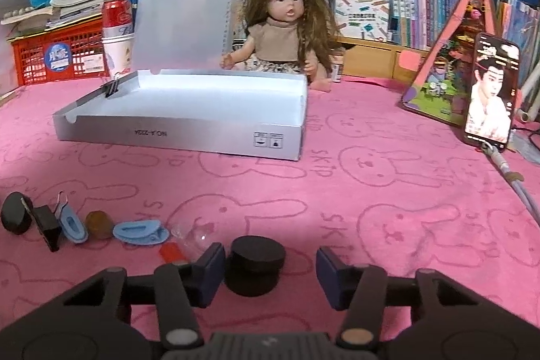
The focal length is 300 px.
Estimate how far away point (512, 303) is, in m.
0.143
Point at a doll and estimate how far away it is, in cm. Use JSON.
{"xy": [288, 20], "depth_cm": 49.0}
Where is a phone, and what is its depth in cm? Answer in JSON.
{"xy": [495, 60], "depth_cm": 31.3}
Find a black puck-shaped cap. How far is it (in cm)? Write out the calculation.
Pixel: (257, 255)
Endpoints: (231, 252), (284, 257)
Apparent size = sqrt((284 - 231)^2 + (257 - 252)^2) = 53 px
Actual size: about 3.0 cm
Distance = focal length * actual size / apparent size = 300 * 3.0 / 53 = 17.0 cm
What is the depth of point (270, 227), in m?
0.209
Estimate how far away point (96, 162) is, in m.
0.269
